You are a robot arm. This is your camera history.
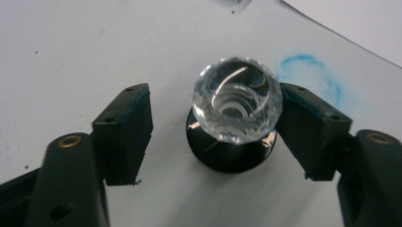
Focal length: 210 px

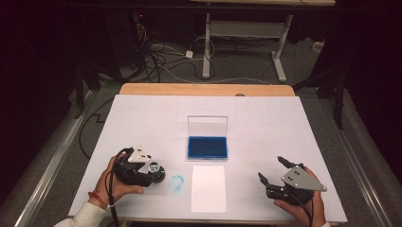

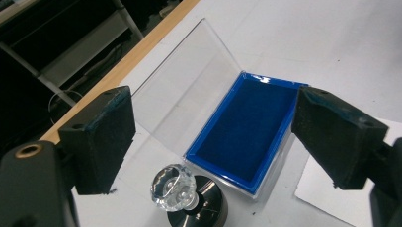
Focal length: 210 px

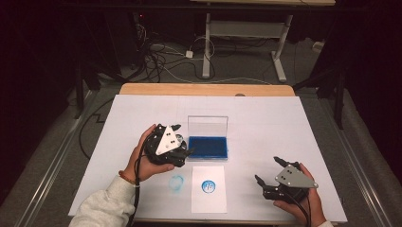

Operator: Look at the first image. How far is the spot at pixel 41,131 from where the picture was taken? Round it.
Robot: 6 inches.
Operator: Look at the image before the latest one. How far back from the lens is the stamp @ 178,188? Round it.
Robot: 6 inches.
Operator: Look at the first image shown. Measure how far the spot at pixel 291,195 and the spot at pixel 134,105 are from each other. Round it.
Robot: 4 inches.
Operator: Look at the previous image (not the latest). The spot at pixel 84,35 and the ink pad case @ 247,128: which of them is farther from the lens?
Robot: The spot at pixel 84,35.
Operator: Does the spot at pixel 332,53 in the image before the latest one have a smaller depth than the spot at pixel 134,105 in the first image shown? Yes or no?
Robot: No.
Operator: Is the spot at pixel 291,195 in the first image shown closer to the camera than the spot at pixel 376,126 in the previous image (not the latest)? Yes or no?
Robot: No.
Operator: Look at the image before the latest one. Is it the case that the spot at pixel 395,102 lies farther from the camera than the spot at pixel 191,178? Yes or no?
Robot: Yes.
